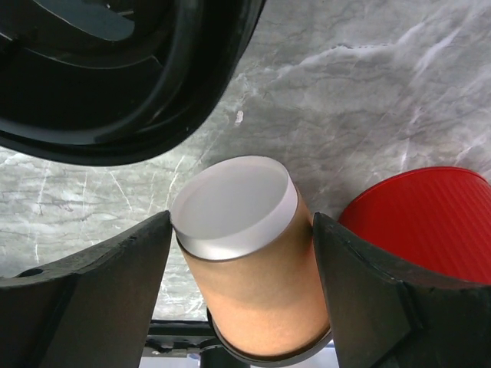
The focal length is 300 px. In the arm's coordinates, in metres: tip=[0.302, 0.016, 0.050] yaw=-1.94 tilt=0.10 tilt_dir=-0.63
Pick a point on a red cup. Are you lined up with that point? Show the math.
Red cup: at (425, 215)
Spot straight below the gripper: (240, 219)
Offset right in the image ≈ 0.100 m
Offset up in the image ≈ -0.009 m
Image right, in the arm's axes = (cos(yaw), sin(yaw)) = (cos(-1.94), sin(-1.94)) = (-0.361, -0.933)
Image up, in the arm's axes = (-sin(yaw), cos(yaw)) = (0.933, -0.361)
Move = offset right × image right + offset up × image up = 0.100 × (-0.361, -0.933) + (-0.009) × (0.933, -0.361) = (-0.044, -0.090) m
Target = tip + move = (0.302, 0.016) + (-0.044, -0.090) = (0.258, -0.074) m
Length of the move = √((-0.044)² + (-0.090)²) = 0.100 m
Lined up (within 0.02 m)? 0.100 ≥ 0.02, so no
